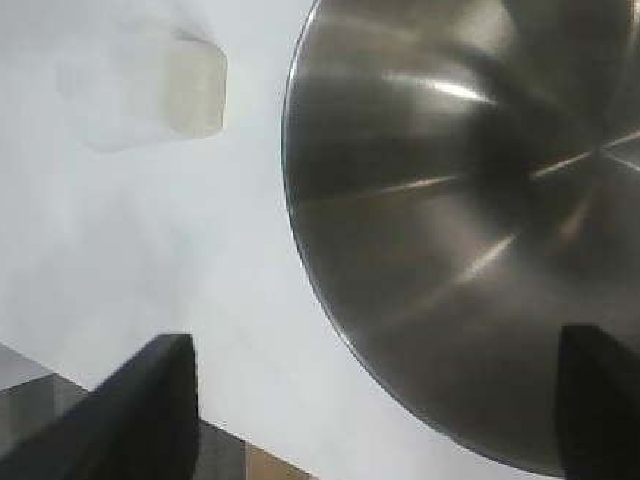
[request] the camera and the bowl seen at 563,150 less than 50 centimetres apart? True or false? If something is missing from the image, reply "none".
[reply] true
